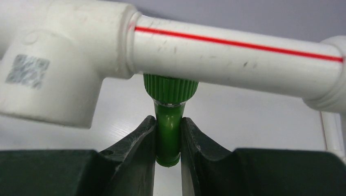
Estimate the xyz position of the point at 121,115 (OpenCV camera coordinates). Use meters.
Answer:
(-0.129, 0.048, 0.457)

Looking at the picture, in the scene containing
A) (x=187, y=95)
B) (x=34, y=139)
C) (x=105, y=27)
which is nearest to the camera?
(x=105, y=27)

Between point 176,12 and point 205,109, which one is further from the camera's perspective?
point 176,12

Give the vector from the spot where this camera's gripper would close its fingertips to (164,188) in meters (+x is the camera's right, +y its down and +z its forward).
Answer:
(-0.013, 0.190, 0.250)

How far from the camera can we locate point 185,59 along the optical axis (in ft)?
0.288

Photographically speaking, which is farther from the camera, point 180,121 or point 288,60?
point 180,121

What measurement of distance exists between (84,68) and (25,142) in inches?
19.09

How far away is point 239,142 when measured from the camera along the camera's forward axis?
1.436 feet

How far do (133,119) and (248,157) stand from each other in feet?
1.437

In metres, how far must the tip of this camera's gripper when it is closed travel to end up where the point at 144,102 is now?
0.329

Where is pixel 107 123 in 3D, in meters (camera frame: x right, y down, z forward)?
(-0.164, 0.066, 0.450)

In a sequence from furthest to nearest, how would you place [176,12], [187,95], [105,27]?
[176,12], [187,95], [105,27]

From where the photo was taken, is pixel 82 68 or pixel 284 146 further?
pixel 284 146

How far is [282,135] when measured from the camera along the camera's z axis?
0.449 metres

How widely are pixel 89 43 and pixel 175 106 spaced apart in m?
0.059

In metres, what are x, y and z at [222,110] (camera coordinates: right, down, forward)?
(0.134, 0.035, 0.466)

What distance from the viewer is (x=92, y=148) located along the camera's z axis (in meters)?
0.429

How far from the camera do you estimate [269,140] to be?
1.449ft

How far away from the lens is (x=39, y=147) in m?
0.427

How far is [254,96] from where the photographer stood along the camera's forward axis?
485 mm

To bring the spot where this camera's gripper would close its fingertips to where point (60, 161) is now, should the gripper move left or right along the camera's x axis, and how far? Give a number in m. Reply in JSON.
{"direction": "left", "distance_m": 0.018}

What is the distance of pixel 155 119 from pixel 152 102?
1.126 feet

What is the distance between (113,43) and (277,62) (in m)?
0.081

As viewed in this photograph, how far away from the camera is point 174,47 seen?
0.086 meters

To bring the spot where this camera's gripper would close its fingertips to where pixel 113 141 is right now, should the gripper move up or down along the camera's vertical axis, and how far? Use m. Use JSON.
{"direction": "down", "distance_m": 0.091}

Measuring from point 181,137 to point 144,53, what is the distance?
70mm

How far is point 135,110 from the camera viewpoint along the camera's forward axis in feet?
1.517
